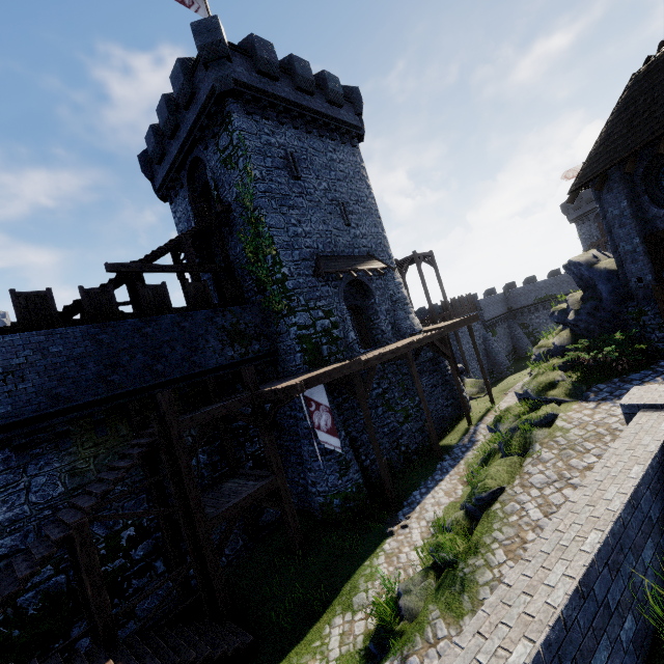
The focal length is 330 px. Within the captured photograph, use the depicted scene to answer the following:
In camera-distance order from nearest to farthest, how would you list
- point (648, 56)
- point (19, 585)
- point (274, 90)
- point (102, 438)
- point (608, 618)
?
1. point (608, 618)
2. point (19, 585)
3. point (102, 438)
4. point (648, 56)
5. point (274, 90)

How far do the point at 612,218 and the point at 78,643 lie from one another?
23701 mm

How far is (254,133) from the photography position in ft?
54.4

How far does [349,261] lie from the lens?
18.7m

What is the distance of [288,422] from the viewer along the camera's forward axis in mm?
15977

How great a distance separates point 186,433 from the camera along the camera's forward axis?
13.4m

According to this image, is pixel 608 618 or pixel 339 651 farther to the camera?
pixel 339 651

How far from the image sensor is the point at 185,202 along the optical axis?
2117cm

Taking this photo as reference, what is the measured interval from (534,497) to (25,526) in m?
14.2

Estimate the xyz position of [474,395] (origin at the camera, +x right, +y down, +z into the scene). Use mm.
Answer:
(11340, 5072, 26391)

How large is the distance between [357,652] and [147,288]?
14.1 m

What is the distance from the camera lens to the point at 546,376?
46.3ft

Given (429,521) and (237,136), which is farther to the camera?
(237,136)

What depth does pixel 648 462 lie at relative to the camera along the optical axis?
418 cm

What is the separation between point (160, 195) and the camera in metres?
22.7

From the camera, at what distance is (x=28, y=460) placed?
9.85 metres

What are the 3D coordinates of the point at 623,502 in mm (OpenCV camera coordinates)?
(3181, 1865, 3629)

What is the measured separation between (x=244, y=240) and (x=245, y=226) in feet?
2.61

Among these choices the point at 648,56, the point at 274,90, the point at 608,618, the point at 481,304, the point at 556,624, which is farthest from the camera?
the point at 481,304

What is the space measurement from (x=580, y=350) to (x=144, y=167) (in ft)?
89.4

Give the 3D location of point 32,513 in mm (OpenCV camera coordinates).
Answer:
(-8832, 5342, 9797)

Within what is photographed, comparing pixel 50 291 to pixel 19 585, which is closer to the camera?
pixel 19 585

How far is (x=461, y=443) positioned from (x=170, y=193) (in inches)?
934
